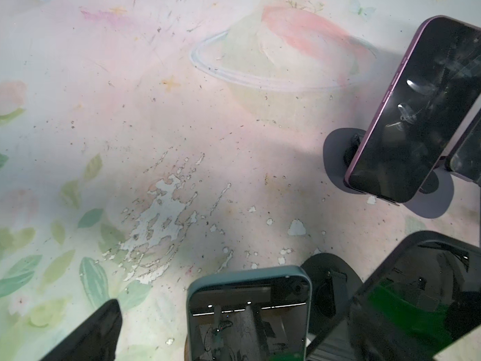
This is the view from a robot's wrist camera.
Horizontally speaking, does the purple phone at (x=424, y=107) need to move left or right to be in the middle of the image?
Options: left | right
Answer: left
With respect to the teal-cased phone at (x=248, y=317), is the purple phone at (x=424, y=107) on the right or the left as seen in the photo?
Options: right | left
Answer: right
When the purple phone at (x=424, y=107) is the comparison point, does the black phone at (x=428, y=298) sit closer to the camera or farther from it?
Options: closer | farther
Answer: closer
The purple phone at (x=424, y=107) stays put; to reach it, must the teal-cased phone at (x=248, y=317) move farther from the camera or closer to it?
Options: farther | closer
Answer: farther
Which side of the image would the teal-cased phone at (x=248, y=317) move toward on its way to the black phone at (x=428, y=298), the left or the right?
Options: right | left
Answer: right
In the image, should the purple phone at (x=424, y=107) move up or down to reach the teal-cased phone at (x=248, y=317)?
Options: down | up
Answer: down
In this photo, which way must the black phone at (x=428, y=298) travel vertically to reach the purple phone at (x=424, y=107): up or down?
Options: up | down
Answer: up
